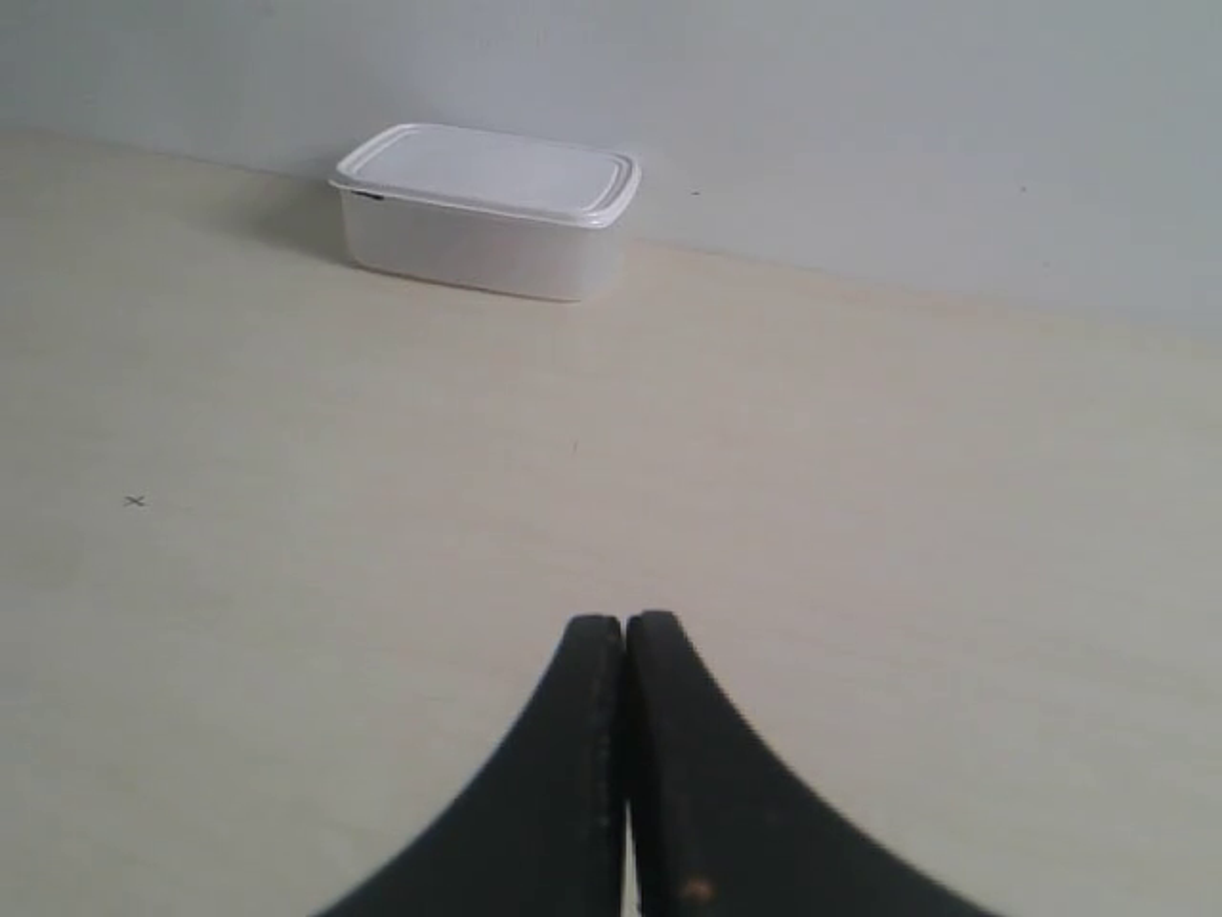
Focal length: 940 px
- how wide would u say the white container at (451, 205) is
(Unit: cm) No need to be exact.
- About 18 cm across.
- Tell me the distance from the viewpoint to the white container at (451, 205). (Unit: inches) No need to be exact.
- I'd say 23 in.
